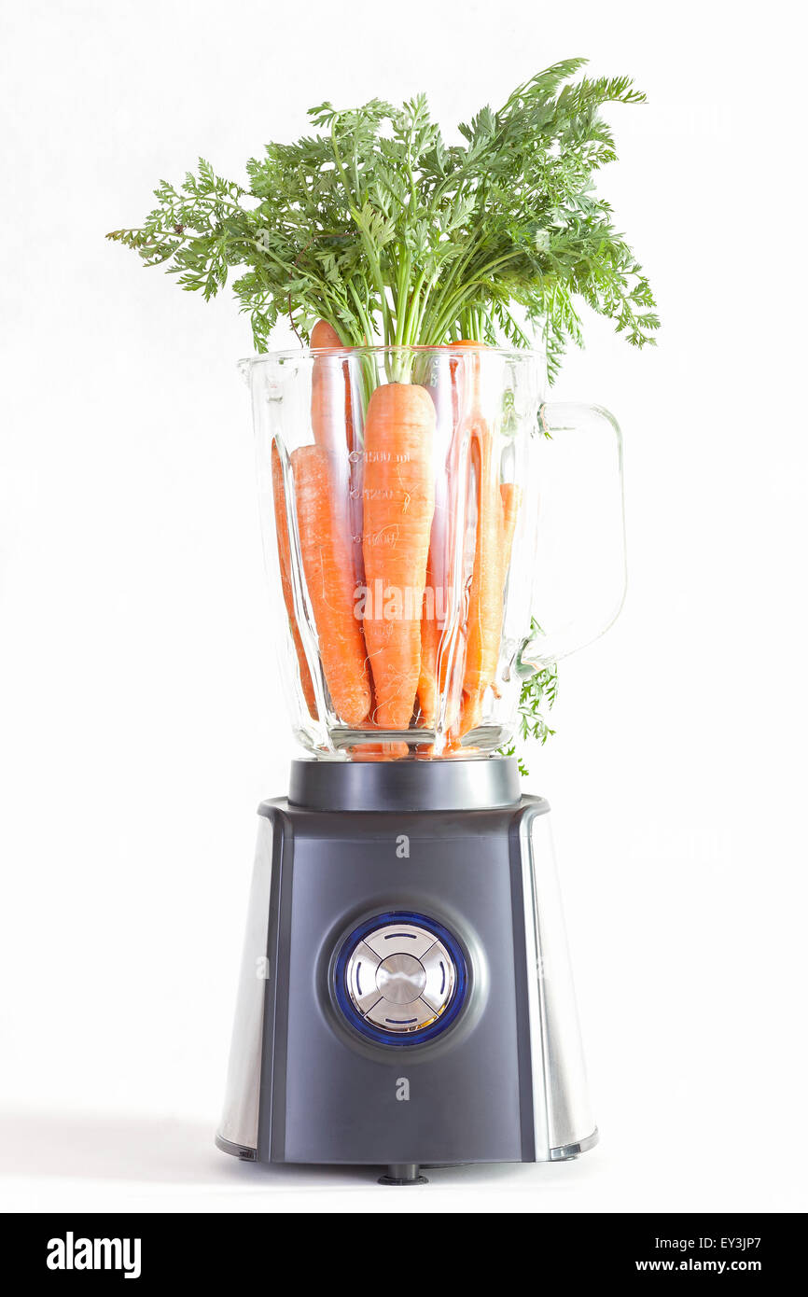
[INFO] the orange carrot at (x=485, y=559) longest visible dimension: 7 inches
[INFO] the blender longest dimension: 15 inches
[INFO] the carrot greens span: 9 inches
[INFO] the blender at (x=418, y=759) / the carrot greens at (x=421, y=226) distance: 10 inches
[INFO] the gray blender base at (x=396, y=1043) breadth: 7 inches
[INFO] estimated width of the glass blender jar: 7 inches
